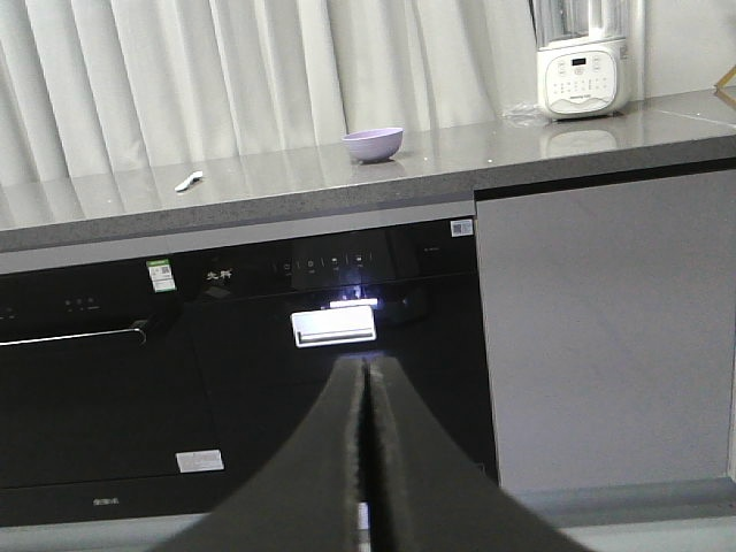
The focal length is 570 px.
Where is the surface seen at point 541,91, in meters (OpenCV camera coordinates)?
(0.414, -0.398, 1.360)

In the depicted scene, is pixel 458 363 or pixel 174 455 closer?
pixel 458 363

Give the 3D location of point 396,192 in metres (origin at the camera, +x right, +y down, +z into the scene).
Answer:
(0.052, -0.116, 1.005)

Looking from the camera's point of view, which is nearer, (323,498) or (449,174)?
(323,498)

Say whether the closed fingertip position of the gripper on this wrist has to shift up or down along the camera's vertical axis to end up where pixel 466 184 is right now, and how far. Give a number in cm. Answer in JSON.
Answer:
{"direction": "up", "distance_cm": 16.0}

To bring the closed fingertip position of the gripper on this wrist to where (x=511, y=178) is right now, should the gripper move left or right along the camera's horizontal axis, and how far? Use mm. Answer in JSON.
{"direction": "right", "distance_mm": 251}

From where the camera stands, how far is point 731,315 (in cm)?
107.0

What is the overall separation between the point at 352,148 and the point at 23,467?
1.024 m

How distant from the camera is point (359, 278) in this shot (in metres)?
1.076

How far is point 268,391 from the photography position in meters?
1.180

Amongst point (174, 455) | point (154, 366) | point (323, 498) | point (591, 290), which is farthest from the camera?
point (174, 455)

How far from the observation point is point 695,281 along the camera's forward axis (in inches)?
41.38

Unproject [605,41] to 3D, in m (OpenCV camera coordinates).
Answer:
(0.525, -0.477, 1.263)

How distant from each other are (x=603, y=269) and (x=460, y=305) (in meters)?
0.267

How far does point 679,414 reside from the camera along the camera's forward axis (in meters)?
1.152

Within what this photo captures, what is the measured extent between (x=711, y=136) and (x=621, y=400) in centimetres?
53.0

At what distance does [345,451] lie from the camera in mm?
76

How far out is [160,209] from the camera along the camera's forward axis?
41.11 inches

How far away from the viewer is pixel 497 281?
3.528ft

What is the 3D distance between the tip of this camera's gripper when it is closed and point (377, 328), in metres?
0.992

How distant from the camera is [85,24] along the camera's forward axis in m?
1.577

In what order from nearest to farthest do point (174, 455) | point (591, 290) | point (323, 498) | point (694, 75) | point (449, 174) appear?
point (323, 498), point (449, 174), point (591, 290), point (174, 455), point (694, 75)

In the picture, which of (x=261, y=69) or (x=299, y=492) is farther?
(x=261, y=69)

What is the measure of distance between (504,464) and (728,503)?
1.601 feet

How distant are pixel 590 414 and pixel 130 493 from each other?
102.3 centimetres

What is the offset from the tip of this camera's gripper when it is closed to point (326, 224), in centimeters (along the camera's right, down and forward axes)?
(-7.5, -9.2, 92.7)

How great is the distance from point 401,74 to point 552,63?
41.9 cm
